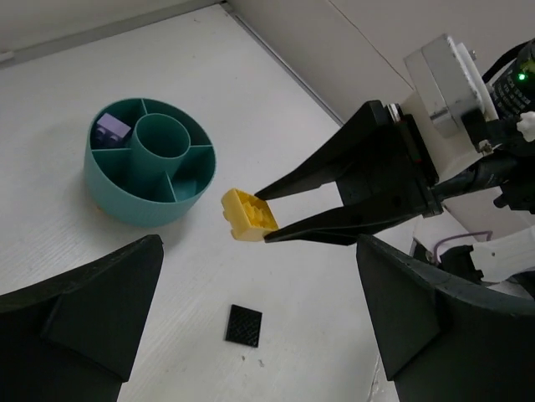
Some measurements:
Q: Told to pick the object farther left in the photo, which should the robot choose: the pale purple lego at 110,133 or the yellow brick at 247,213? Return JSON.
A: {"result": "the pale purple lego"}
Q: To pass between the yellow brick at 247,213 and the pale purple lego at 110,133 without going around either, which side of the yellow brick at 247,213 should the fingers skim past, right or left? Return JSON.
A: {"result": "left"}
